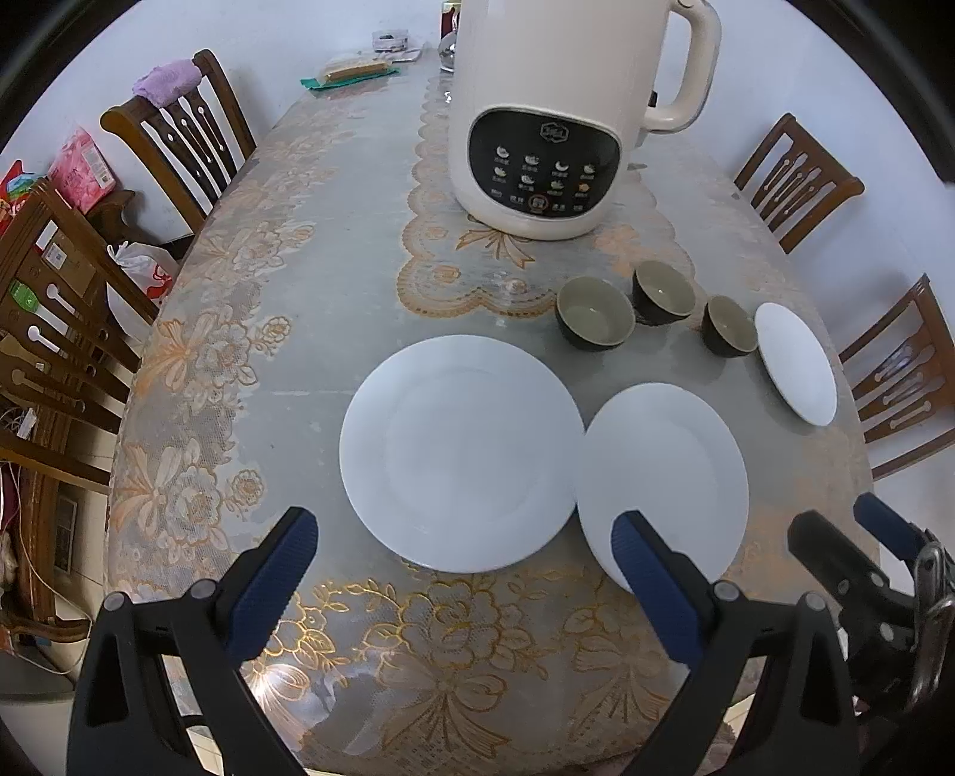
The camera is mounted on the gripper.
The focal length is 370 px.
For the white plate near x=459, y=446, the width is 14.4 cm.
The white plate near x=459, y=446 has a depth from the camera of 22.8 cm.
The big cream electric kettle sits 23.1 cm from the camera.
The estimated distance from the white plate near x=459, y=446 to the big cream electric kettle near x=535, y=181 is 20.0 cm.
